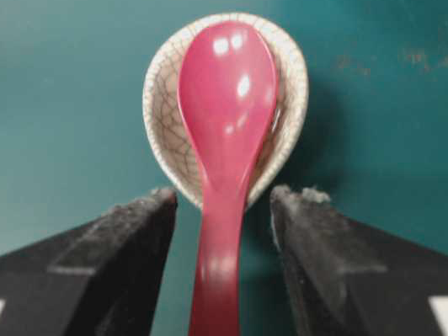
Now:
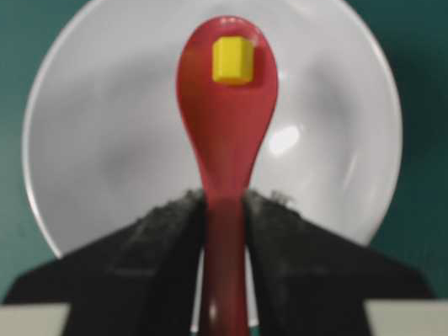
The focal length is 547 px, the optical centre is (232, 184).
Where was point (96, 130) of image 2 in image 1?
out of view
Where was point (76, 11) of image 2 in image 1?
out of view
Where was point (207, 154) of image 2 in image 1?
moved
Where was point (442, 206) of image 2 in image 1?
out of view
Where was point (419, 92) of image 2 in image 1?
out of view
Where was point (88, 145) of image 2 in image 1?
out of view
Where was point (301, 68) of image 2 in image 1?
out of view
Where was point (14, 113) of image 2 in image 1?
out of view
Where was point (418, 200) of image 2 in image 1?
out of view
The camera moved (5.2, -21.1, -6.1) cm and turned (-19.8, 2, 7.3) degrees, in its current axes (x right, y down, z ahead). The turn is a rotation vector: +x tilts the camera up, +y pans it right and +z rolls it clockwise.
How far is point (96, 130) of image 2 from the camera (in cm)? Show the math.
In image 1: out of view, so can't triangulate
Depth by eye ~ 25.2 cm
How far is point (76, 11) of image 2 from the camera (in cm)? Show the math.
In image 1: out of view, so can't triangulate
Depth by eye ~ 30.0 cm
